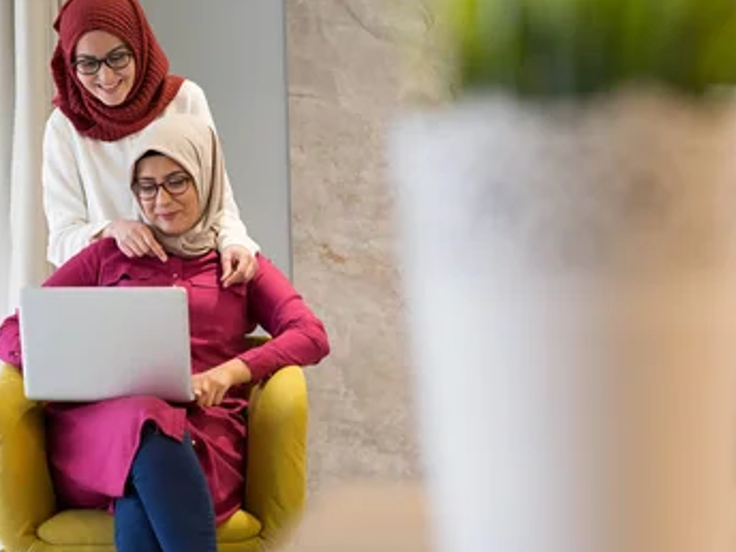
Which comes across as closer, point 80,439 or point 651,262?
point 651,262

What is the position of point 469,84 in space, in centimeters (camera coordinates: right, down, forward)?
(3, -5, 36)

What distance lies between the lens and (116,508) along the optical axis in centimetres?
233

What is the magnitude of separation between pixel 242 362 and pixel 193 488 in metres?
0.32

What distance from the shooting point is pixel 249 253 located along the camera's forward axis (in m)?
2.69

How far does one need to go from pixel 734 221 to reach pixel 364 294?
138 inches

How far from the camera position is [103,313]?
88.2 inches

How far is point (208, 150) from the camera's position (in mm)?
2709

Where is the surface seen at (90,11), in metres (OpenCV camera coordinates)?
(-0.61, -0.58, 2.82)

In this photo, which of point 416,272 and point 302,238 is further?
point 302,238

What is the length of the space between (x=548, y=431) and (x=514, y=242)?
5 cm

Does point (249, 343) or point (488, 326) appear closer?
point (488, 326)

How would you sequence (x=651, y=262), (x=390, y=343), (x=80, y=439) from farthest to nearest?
(x=390, y=343) → (x=80, y=439) → (x=651, y=262)

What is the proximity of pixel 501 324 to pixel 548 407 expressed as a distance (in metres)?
0.03

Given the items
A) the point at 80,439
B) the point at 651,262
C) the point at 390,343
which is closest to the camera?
the point at 651,262

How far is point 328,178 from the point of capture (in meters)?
3.89

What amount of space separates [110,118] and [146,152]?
0.34 meters

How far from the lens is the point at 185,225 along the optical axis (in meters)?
2.63

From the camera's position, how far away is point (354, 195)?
12.8 feet

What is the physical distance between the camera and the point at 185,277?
8.75 feet

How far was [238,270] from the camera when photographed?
2646 mm

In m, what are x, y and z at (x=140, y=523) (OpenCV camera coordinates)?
(-0.40, 0.44, 2.30)

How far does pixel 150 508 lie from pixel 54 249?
81 centimetres
